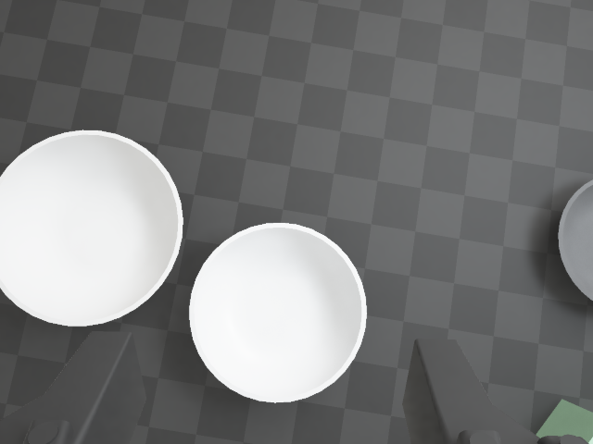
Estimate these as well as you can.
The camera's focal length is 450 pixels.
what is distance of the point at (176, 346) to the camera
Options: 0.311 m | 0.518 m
0.311 m
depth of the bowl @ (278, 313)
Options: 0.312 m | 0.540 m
0.312 m
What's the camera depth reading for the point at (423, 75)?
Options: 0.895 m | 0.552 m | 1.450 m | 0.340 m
0.340 m
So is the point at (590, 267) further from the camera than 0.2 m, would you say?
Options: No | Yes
Yes
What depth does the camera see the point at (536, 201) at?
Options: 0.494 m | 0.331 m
0.331 m
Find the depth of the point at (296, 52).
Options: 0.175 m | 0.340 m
0.340 m
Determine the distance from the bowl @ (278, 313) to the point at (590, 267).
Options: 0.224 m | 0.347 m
0.224 m
